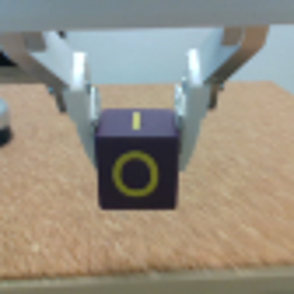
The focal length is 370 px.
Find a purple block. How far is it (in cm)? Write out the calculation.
Location: (138, 162)
Opposite edges: (96, 159), (176, 159)
Span in the image = 176 - 96 = 80 px
Actual span ≈ 3.9 cm
Distance = focal length × actual span / span in the image = 370 × 3.9 / 80 = 18.0 cm
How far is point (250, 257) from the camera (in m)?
0.23
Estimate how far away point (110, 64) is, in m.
1.06
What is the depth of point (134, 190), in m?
0.18
